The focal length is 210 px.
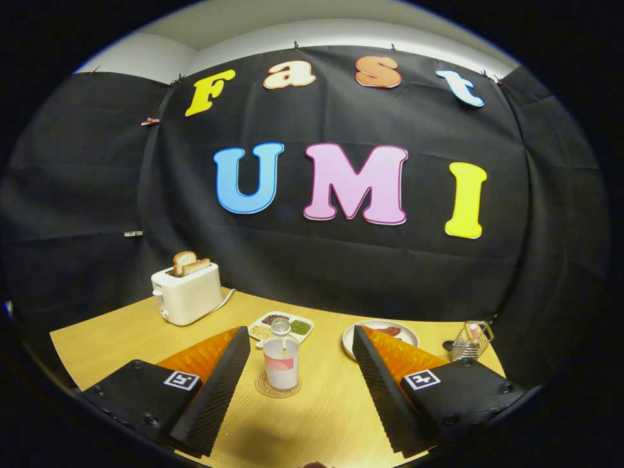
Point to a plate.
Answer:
(348,338)

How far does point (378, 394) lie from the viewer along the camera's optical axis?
0.236 ft

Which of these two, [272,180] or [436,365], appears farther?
[272,180]

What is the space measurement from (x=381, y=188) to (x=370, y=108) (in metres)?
0.376

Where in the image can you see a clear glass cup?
(471, 341)

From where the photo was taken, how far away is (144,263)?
1.018m

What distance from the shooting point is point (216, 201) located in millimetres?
839

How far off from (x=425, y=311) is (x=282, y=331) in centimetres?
64.7

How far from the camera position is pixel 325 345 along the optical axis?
18.14 inches

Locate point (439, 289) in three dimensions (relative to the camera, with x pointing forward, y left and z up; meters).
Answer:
(0.660, -0.473, -0.229)

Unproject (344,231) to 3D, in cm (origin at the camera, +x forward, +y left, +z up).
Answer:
(72.7, -11.1, 1.2)

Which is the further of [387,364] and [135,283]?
[135,283]

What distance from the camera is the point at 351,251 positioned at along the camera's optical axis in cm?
72.8

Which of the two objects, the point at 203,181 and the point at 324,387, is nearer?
the point at 324,387

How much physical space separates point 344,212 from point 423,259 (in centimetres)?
33.9

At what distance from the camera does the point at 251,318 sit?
0.588m

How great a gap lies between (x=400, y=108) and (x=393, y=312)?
0.895m

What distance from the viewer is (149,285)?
1031mm

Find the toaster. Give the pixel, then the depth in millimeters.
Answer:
(186,292), 494 millimeters

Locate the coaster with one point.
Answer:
[277,394]

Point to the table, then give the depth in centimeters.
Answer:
(144, 335), 39.9 centimeters

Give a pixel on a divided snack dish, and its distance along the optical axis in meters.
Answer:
[301, 329], 0.527 meters

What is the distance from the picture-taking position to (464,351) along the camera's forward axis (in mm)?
319
